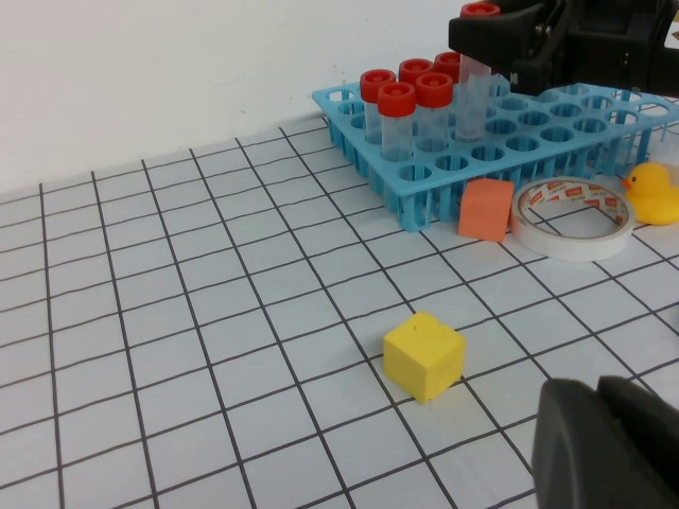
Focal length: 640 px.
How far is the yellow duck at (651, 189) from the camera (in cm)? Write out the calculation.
Actual size ≈ 4.8 cm
Edges: (651, 162), (651, 224)
Size in the image = 224 - 162 = 62 px
Distance from the camera = focal length * actual size / size in the image = 640 * 4.8 / 62 = 49.5 cm
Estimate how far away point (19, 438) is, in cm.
38.3
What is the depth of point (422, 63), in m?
0.54
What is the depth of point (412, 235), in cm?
52.6
